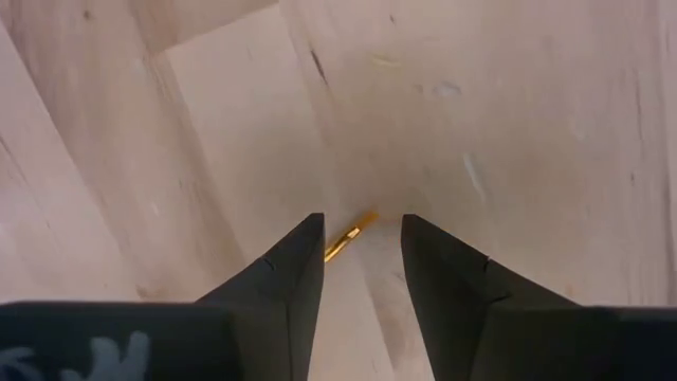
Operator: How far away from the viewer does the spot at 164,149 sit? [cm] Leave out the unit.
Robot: 11.7
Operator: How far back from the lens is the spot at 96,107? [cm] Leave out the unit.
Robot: 11.7
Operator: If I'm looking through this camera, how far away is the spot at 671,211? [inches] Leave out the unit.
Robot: 3.8
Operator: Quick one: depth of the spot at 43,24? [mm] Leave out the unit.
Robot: 111
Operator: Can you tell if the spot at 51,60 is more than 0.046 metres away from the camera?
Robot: Yes.
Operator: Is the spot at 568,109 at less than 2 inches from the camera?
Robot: No.
